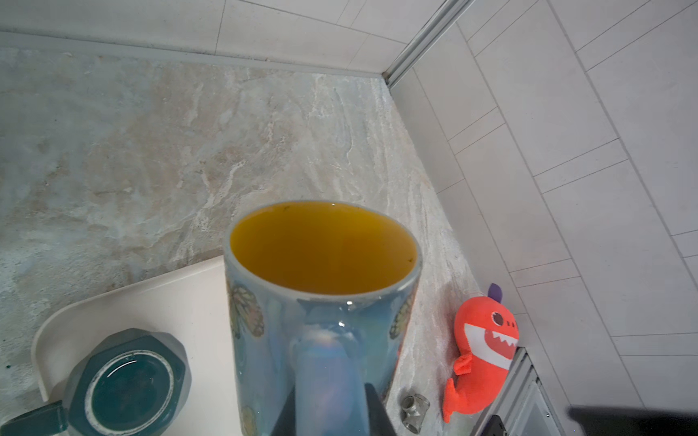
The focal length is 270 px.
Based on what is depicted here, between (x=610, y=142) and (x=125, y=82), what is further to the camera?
(x=610, y=142)

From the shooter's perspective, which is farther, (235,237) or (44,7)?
(44,7)

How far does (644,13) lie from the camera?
48.3 centimetres

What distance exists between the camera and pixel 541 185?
1.991ft

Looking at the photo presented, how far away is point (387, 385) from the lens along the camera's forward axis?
114 millimetres

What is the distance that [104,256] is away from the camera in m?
0.259

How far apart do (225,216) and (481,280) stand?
25.64 inches

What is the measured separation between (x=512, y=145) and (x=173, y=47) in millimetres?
662

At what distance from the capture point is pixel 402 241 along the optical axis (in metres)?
0.136

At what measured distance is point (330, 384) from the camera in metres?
0.069

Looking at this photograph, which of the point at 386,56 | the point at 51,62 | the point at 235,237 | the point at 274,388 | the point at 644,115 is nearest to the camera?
the point at 274,388

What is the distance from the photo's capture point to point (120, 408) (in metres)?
0.152

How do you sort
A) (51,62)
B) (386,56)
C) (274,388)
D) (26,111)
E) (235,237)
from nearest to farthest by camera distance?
(274,388) < (235,237) < (26,111) < (51,62) < (386,56)

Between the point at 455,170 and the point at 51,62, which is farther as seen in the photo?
the point at 455,170

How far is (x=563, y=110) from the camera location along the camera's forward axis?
56.3cm

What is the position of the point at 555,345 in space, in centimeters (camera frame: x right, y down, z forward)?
(47.3, 27.6, 64.5)

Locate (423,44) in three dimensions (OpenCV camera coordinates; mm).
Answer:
(171, -381, 689)

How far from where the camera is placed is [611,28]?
1.665ft

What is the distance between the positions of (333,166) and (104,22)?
14.07 inches

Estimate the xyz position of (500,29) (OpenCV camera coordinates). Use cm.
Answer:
(30.2, -35.3, 60.2)

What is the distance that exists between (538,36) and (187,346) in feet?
2.469

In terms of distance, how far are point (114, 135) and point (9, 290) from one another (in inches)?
6.98

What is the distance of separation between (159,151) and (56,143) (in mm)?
92
